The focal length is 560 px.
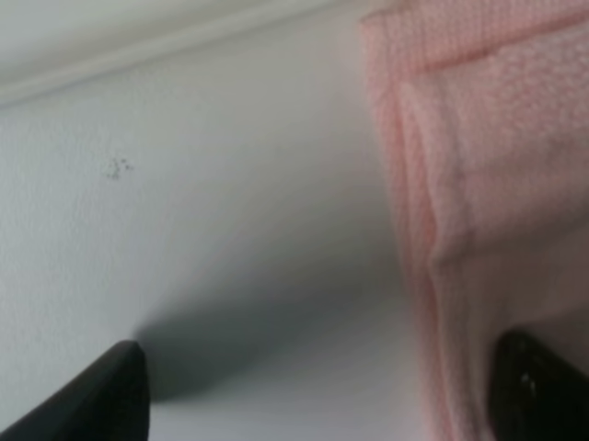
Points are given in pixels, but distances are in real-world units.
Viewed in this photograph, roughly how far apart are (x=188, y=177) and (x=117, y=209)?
0.59 inches

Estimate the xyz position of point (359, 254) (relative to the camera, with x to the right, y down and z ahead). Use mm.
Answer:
(14, 8, 115)

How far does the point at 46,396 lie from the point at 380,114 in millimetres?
91

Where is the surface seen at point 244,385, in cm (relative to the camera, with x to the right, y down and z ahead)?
(-1.1, 3.7, 12.2)

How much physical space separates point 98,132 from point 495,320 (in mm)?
85

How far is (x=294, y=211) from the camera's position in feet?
0.36

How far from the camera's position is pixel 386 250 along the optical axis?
114 millimetres

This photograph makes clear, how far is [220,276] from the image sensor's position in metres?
0.11

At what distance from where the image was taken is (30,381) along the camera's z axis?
119 millimetres

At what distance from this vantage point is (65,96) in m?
0.10

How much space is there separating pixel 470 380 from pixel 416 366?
0.01 metres

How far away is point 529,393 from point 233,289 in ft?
0.19

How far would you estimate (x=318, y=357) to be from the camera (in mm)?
122

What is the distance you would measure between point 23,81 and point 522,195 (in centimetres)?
9.1

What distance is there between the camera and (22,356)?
0.12 meters

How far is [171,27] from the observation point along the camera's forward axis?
0.10 meters

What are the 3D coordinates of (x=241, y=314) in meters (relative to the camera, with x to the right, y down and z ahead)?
(-0.011, 0.020, 0.117)

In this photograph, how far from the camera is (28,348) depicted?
0.12 metres

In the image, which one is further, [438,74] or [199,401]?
[199,401]
